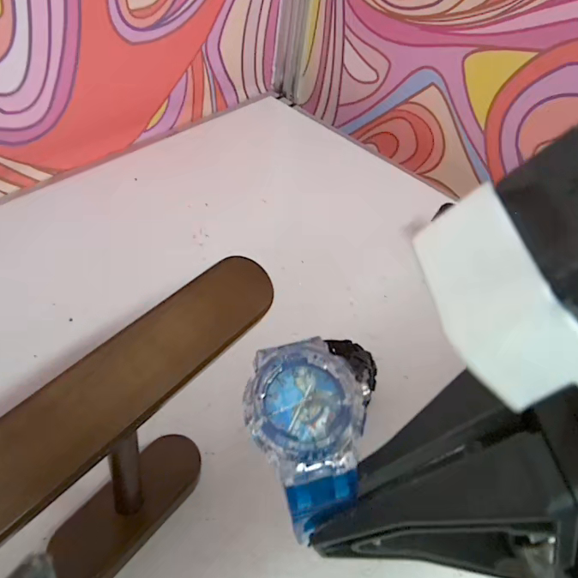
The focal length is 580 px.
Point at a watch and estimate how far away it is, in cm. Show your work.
Pixel: (302, 413)
Opposite edges: (246, 428), (357, 448)
Apparent span = √((357 − 246)² + (448 − 428)²) = 113 px
Physical span ≈ 3.5 cm
Depth = focal length × physical span ÷ apparent span = 580 × 3.5 ÷ 113 = 18.0 cm
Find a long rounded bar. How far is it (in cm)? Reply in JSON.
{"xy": [75, 413], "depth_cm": 29.9}
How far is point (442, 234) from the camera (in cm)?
12.0
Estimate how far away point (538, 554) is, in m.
0.174
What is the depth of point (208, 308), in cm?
36.2
